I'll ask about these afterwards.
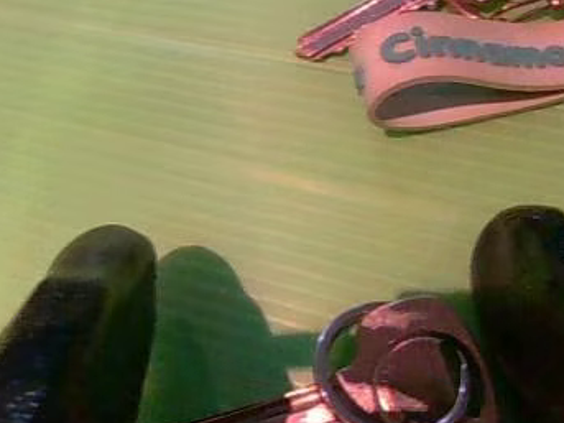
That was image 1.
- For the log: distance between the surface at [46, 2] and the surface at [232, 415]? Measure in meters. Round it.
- 0.11 meters
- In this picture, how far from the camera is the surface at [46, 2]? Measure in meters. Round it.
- 0.15 meters
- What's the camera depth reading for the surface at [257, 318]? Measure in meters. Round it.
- 0.11 meters
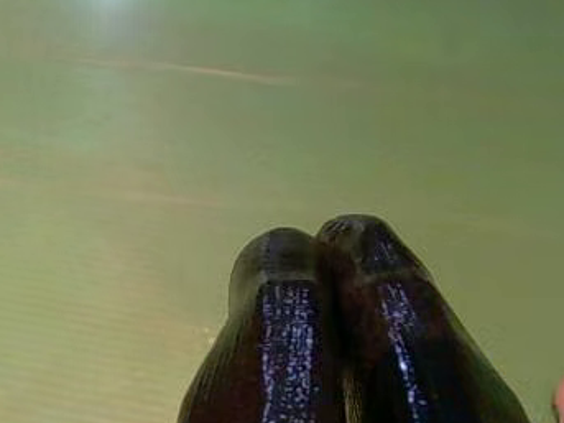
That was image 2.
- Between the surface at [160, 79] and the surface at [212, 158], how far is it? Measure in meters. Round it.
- 0.05 meters
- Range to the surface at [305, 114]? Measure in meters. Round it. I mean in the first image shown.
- 0.12 meters
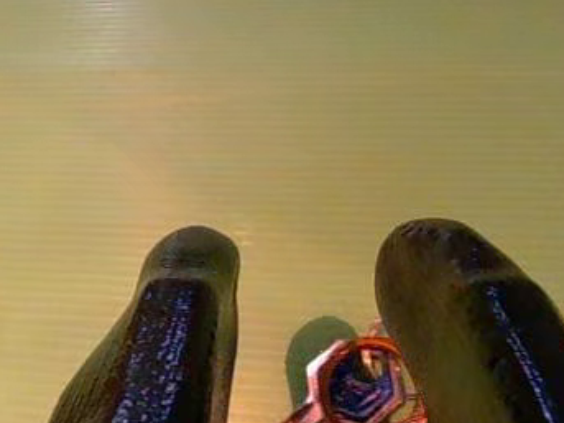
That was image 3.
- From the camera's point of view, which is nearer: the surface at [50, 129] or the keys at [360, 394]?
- The keys at [360, 394]
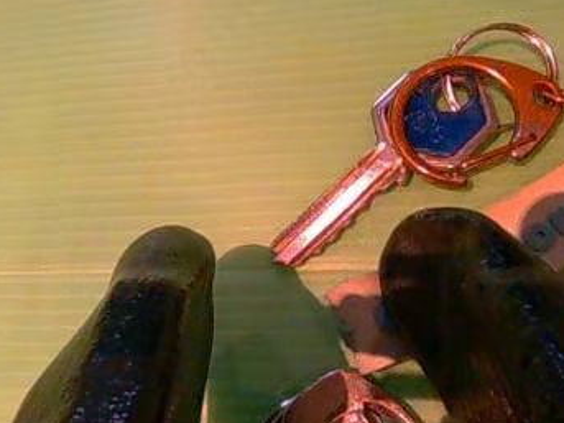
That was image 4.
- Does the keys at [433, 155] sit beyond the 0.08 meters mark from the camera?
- Yes
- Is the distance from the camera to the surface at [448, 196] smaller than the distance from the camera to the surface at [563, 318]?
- No
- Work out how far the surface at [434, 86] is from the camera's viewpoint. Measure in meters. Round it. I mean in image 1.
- 0.11 meters
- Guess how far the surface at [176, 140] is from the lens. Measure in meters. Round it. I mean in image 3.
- 0.17 meters
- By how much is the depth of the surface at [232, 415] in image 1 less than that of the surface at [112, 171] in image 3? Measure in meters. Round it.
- 0.07 meters
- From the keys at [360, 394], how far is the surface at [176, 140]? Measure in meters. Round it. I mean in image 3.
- 0.08 meters
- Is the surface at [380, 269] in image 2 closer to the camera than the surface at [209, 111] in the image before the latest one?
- Yes
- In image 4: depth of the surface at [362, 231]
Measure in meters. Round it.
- 0.11 meters
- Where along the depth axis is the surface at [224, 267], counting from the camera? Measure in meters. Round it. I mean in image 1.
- 0.11 meters
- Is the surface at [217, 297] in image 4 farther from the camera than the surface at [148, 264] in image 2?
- No
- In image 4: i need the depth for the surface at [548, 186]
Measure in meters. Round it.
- 0.10 meters
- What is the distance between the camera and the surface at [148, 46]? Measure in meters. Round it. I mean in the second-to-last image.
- 0.19 meters
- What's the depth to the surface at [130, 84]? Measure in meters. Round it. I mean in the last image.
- 0.13 meters
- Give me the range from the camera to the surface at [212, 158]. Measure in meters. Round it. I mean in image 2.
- 0.23 meters
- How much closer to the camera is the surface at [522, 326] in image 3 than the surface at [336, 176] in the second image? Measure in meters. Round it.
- 0.16 meters
